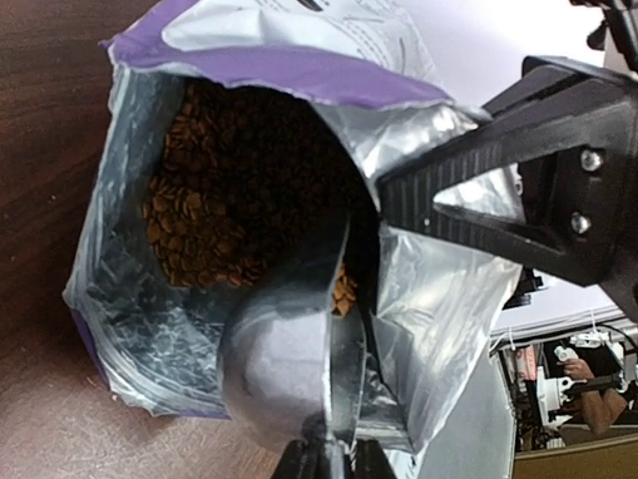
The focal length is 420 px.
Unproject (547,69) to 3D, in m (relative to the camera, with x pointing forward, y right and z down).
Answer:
(0.121, 0.077, -0.058)

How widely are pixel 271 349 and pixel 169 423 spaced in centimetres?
12.7

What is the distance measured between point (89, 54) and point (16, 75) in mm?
49

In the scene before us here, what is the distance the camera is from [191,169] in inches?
7.94

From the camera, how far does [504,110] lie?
0.11 meters

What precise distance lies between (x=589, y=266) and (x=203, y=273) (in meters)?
0.16

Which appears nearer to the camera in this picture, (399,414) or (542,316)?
(399,414)

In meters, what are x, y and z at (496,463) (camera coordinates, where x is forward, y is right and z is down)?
(0.659, 0.327, 0.414)

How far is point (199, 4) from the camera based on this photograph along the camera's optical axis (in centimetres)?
13.1

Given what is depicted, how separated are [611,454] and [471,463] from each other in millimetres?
2582

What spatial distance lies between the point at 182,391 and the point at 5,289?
8.5cm

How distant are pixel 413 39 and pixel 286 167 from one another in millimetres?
90

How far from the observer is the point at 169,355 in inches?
6.52

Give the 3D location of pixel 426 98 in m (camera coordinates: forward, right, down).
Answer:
(0.104, 0.028, -0.037)

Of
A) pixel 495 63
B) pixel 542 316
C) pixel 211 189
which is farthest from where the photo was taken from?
pixel 542 316

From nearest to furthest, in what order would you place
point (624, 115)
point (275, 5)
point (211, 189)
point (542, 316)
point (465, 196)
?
1. point (624, 115)
2. point (465, 196)
3. point (275, 5)
4. point (211, 189)
5. point (542, 316)

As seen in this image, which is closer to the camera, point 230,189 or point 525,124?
point 525,124

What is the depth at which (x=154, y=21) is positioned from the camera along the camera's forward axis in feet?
0.39

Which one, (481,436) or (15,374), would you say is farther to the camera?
(481,436)

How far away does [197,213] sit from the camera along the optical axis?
0.658 ft

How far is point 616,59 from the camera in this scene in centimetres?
11.5

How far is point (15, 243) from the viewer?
14.7cm

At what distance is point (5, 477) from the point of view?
4.49 inches
